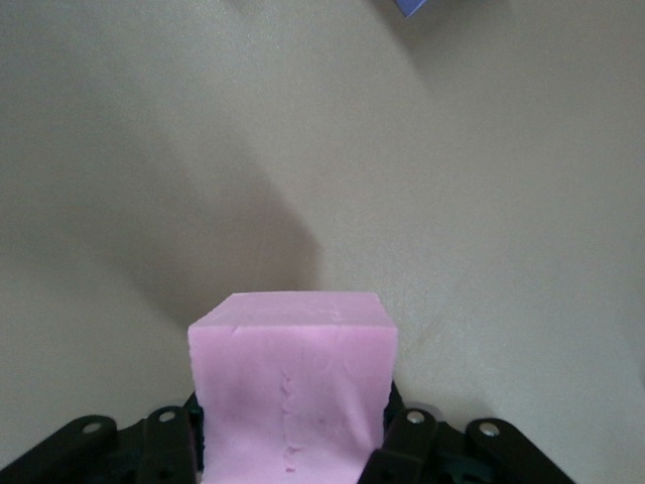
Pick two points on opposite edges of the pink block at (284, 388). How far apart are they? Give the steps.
Real span ≈ 5.9 cm
Endpoints: (196, 388), (389, 388)
Apparent span = 389 − 196 = 193 px
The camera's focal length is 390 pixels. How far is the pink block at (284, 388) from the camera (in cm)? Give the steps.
Distance = focal length × real span ÷ apparent span = 390 × 5.9 ÷ 193 = 11.9 cm
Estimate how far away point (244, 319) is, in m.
0.12
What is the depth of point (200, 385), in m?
0.12
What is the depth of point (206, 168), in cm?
19.8
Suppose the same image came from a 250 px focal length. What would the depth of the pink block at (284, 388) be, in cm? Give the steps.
Distance = focal length × real span ÷ apparent span = 250 × 5.9 ÷ 193 = 7.6 cm
